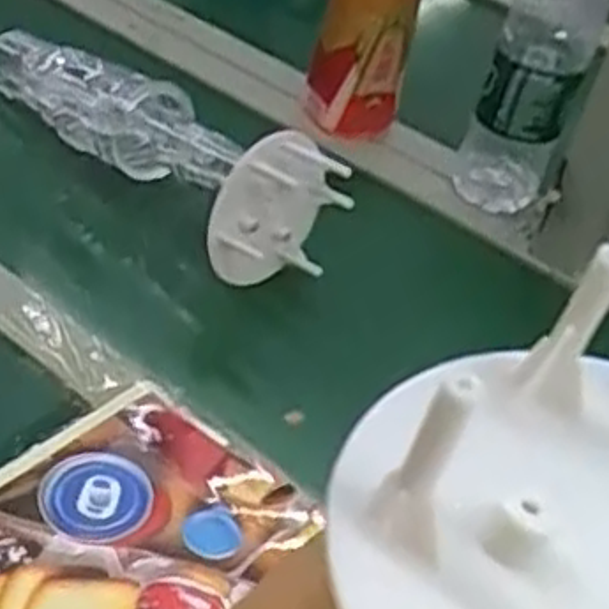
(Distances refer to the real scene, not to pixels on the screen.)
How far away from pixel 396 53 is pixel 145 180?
0.745ft

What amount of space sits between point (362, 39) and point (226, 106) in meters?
0.121

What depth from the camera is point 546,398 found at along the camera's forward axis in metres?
0.214

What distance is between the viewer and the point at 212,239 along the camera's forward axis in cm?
68.3

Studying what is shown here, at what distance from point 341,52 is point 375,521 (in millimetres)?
714

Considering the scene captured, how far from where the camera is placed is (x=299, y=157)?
69.5cm

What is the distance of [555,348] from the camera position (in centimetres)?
20.7

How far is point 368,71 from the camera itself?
866 millimetres

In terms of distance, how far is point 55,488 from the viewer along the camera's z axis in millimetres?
554

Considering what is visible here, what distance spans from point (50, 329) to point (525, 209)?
370 millimetres

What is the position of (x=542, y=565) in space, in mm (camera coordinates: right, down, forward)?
(39, 44, 185)

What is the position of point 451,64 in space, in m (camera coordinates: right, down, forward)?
(0.171, -0.285, 1.327)

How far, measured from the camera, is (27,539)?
52.7 cm

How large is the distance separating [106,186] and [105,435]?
28.5 cm

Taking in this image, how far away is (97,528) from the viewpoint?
55.2cm

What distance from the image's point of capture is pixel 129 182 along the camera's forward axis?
810 mm

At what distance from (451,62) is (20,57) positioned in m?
0.653

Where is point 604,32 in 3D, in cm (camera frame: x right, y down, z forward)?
(20.0, -18.3, 76.6)
